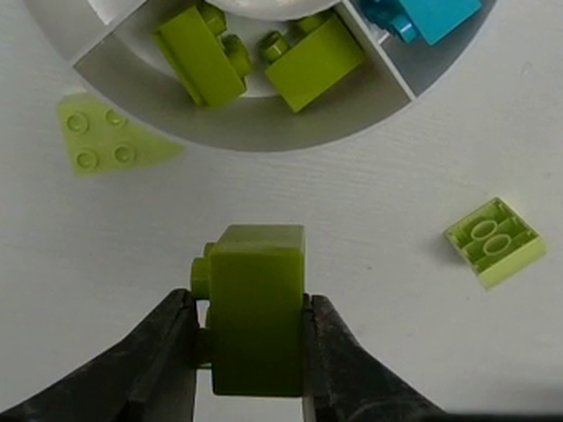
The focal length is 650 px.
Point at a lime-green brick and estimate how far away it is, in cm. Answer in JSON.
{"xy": [251, 271], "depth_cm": 13.5}
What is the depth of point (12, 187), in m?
0.30
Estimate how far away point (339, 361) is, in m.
0.10
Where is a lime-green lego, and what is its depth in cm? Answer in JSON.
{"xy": [497, 244], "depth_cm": 29.7}
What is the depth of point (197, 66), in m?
0.21
